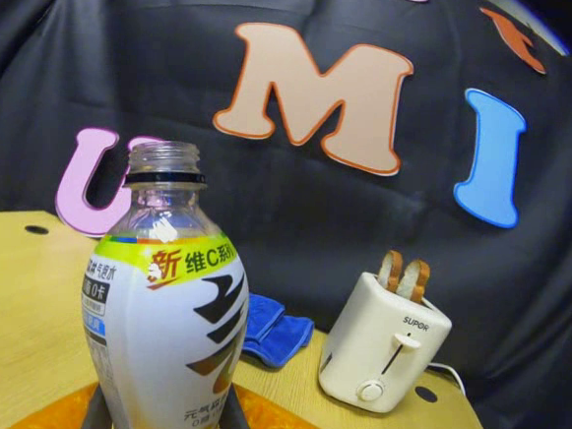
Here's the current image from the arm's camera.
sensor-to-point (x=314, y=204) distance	61.4cm.
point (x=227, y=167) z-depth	63.7cm.
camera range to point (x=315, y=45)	61.2cm.
